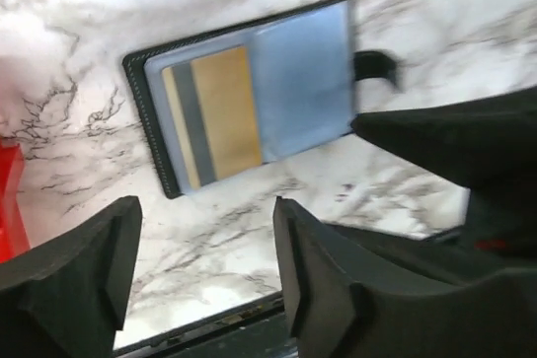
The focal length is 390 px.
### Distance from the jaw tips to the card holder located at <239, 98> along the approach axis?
10.8 centimetres

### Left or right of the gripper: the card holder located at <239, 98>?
right

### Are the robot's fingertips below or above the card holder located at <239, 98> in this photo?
below

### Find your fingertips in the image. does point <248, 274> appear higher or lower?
lower

